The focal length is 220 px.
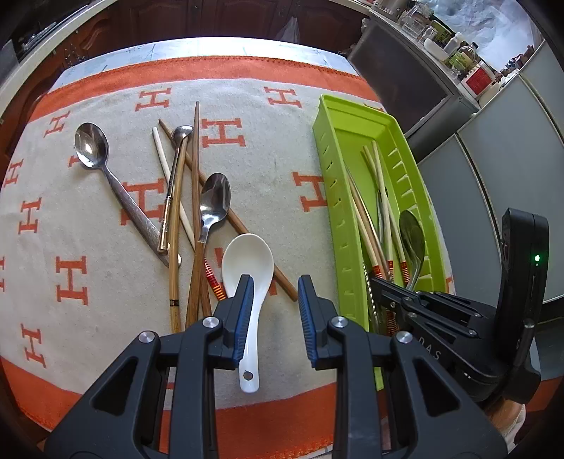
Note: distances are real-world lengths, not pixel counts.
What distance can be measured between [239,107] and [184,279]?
0.668 feet

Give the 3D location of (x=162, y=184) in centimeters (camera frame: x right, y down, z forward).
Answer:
(-10.8, -3.5, 18.3)

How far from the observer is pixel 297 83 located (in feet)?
0.94

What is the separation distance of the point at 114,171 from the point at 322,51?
18.77 inches

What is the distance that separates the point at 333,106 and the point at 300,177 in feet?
0.34

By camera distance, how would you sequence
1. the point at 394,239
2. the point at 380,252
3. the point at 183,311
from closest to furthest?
the point at 183,311
the point at 380,252
the point at 394,239

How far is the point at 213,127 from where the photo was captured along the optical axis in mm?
219

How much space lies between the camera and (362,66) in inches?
29.84

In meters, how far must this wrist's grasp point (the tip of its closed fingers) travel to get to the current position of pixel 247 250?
0.05

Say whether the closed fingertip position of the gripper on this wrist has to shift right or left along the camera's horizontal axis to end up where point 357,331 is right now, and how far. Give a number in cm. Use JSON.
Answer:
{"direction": "right", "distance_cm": 3.1}

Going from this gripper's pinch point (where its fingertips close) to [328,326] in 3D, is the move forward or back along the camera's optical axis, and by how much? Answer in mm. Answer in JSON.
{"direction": "back", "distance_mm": 53}

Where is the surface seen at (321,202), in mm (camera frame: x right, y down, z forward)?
(46, -20, 218)

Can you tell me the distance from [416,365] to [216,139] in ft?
0.79

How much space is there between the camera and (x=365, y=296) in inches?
5.69

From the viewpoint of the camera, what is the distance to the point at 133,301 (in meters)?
0.14

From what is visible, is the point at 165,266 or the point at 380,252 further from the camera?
the point at 380,252

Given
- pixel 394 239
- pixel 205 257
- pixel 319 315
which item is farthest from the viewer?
pixel 394 239

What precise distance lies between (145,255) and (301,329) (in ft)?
0.48

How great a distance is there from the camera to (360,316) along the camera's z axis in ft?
0.47

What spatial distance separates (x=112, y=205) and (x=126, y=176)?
3.4cm

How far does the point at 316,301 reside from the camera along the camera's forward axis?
0.10 meters

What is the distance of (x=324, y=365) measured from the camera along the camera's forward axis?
0.07 m

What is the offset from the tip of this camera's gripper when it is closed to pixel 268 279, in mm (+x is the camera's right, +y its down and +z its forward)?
(-7, 11, 37)

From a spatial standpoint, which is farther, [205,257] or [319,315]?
[205,257]

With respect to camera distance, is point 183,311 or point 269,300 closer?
point 183,311

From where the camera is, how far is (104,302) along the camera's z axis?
0.439 ft

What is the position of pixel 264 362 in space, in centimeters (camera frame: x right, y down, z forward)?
(-1.0, 11.6, 15.3)
